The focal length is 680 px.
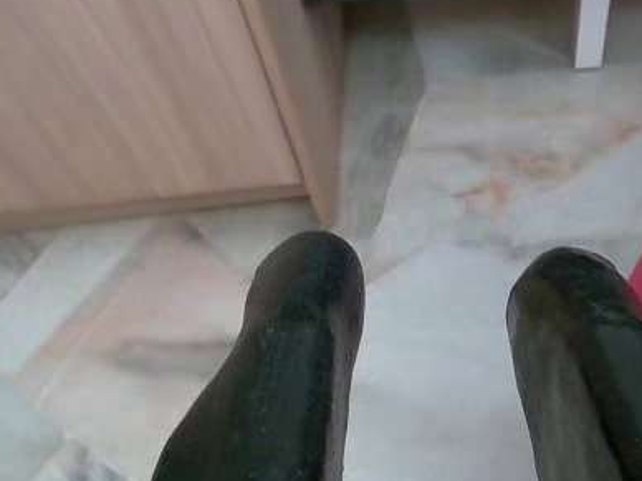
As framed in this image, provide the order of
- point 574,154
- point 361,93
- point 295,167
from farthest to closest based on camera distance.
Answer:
point 361,93 > point 574,154 > point 295,167

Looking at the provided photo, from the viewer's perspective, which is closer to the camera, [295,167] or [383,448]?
[383,448]

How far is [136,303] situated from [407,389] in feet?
1.201

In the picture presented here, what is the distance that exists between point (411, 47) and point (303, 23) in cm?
32.0

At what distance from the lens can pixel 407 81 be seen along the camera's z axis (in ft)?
3.347

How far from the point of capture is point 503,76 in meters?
0.982

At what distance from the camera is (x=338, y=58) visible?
1002 millimetres

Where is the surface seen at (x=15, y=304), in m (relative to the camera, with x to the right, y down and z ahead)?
(-0.391, 0.084, 0.909)

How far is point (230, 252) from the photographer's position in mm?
887

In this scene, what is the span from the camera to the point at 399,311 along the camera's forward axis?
2.555 ft

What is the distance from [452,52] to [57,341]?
2.290 feet

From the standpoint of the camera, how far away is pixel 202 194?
2.746 ft

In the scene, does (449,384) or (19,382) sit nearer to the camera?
(449,384)

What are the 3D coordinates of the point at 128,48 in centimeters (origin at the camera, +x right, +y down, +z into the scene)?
(-18.1, -18.2, 66.4)

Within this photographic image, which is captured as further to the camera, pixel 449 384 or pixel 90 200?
pixel 90 200

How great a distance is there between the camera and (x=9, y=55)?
0.683 metres

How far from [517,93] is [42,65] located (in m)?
0.618

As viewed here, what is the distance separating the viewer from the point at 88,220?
953mm

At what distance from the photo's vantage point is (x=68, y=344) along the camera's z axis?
85.2 cm

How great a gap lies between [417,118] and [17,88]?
51.3cm

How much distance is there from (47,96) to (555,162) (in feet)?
1.988

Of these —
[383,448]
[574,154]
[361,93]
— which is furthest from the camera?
[361,93]

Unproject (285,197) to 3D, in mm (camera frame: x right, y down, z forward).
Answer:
(-43, -54, 864)
